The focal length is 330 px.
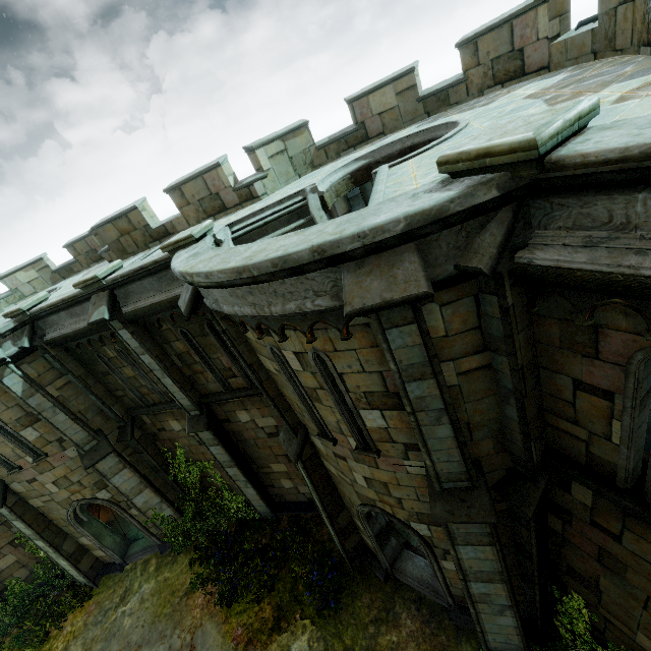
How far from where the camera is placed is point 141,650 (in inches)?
424

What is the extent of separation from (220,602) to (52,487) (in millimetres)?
7222

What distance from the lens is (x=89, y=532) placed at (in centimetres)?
1284

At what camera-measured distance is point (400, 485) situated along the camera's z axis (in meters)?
6.47

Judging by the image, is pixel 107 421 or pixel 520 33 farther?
pixel 107 421

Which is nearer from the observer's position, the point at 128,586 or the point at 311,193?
the point at 311,193

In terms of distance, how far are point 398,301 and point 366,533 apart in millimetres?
8174

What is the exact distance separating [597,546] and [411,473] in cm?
308

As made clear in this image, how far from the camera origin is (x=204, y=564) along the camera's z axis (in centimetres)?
1191

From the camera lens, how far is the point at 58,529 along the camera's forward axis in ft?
41.9

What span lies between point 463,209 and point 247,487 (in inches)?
481

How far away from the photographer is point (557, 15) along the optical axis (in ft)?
23.3

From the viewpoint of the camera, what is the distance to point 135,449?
40.5 ft

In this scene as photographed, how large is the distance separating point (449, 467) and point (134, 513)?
13.3 m

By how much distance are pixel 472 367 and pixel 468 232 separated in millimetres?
2011

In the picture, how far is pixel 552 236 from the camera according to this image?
3080mm

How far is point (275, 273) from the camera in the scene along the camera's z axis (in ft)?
12.6

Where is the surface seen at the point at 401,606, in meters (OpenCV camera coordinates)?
(2.16, 8.02, 9.28)

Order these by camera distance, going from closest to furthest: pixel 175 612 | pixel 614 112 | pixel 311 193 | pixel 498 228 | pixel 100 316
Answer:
pixel 498 228 → pixel 614 112 → pixel 311 193 → pixel 100 316 → pixel 175 612

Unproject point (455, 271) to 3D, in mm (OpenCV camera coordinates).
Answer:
(1353, -568, 3395)

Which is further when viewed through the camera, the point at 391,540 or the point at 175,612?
the point at 175,612

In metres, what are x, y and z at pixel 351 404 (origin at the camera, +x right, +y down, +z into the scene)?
(0.43, 1.31, 5.40)

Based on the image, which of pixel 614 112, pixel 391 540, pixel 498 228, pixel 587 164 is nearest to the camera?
pixel 587 164
